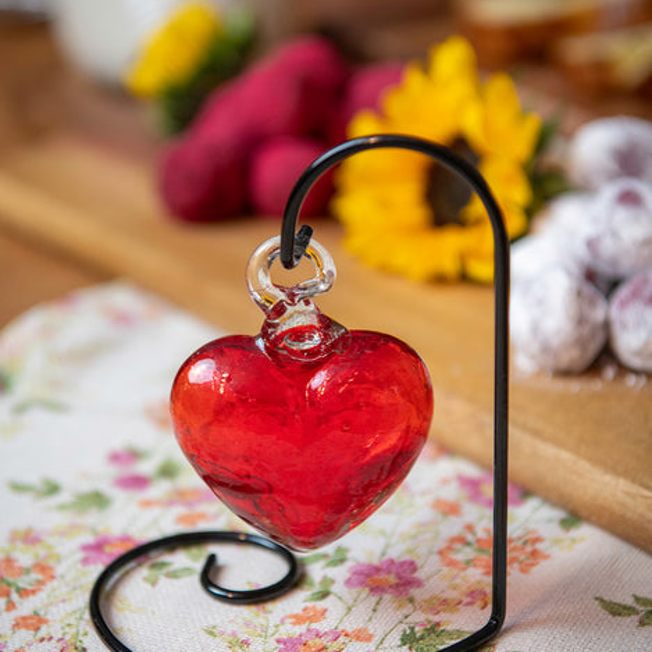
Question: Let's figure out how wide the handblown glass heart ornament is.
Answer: 6.3 centimeters

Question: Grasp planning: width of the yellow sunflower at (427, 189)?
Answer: 8.1 centimeters

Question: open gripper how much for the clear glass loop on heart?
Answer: 2.1 centimeters

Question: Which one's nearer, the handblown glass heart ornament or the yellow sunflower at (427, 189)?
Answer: The handblown glass heart ornament

